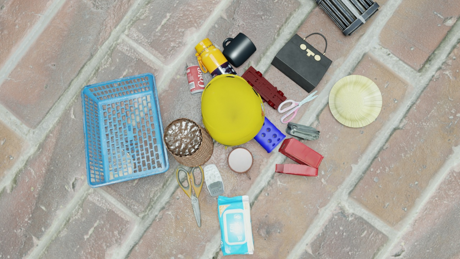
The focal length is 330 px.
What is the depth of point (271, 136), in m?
1.11
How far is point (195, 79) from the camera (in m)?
1.15
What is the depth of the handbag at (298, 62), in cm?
118.0
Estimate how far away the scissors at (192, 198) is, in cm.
118.0
